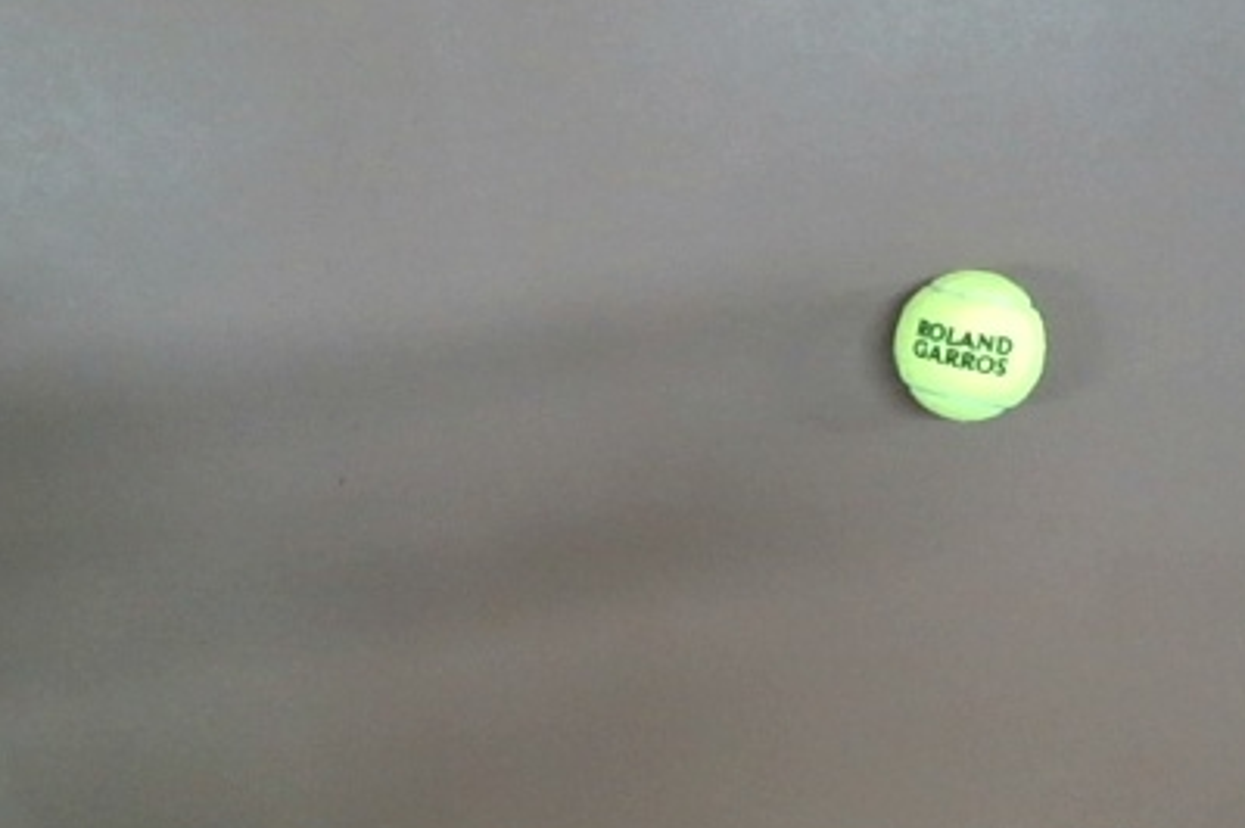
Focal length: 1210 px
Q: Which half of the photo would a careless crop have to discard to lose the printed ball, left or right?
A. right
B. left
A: A
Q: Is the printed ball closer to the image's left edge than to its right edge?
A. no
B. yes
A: A
